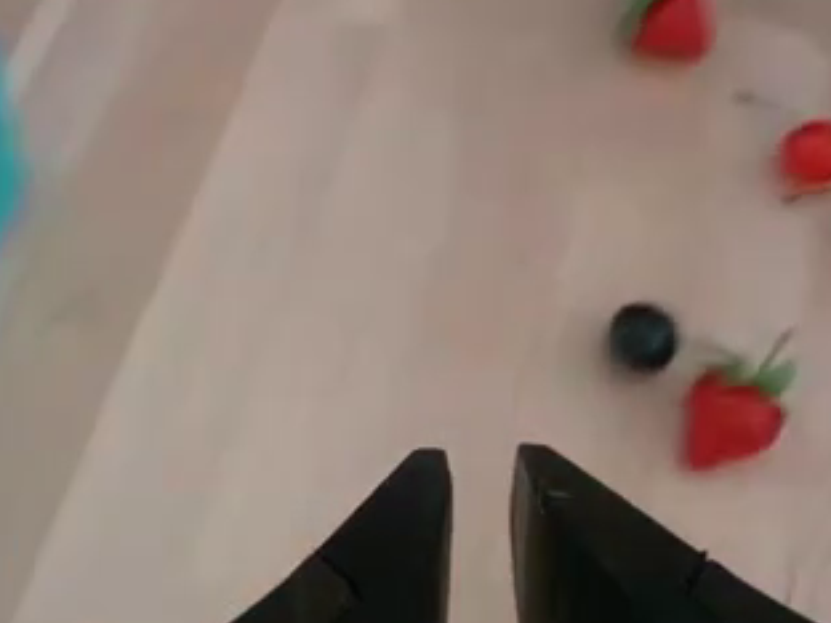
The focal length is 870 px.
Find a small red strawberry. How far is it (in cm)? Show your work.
Pixel: (669, 11)
Edges: (627, 11), (712, 11)
Apparent size = 712 - 627 = 85 px
True size ~ 3.4 cm
Distance = focal length * true size / apparent size = 870 * 3.4 / 85 = 34.8 cm
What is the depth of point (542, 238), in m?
0.34
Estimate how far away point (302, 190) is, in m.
0.33
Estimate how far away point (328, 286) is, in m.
0.32
